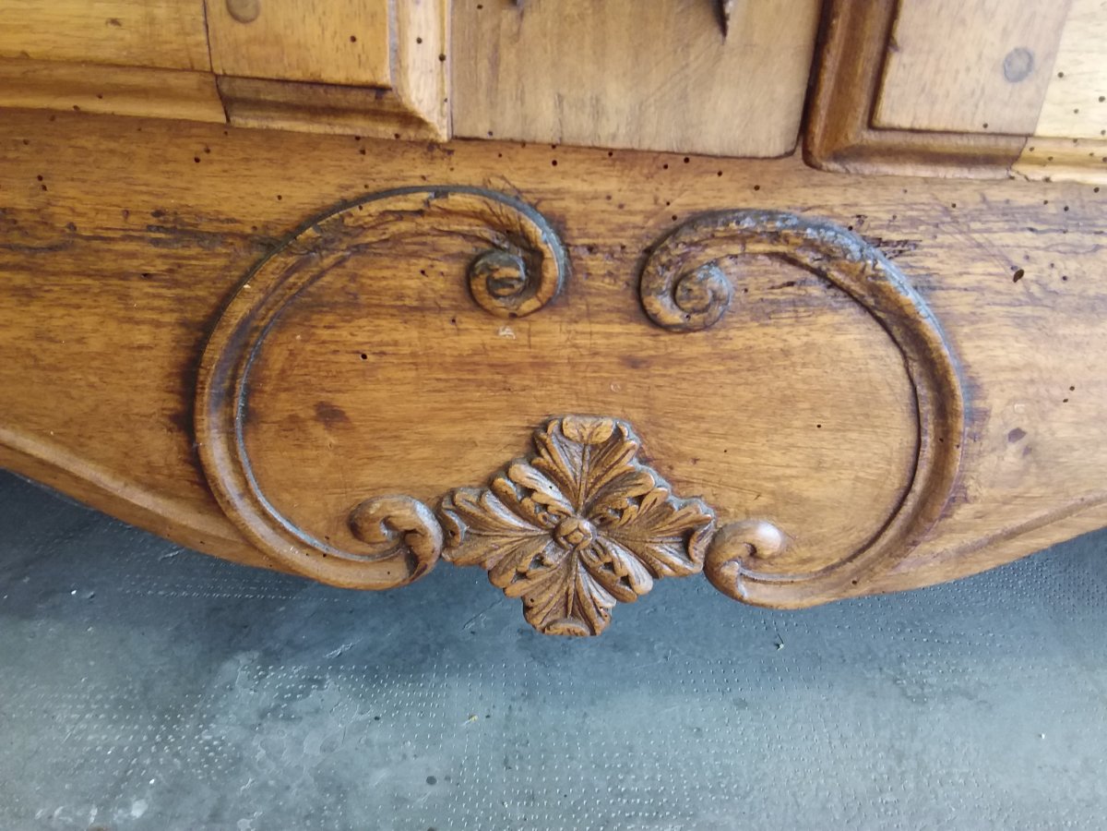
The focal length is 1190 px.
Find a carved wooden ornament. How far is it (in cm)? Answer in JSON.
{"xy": [572, 464], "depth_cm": 42.7}
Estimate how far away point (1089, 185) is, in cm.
37.7
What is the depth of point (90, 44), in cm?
35.3
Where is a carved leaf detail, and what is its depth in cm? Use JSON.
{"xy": [576, 526], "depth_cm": 43.8}
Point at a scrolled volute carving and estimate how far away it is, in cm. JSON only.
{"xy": [279, 284], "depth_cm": 39.3}
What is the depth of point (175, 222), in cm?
38.9
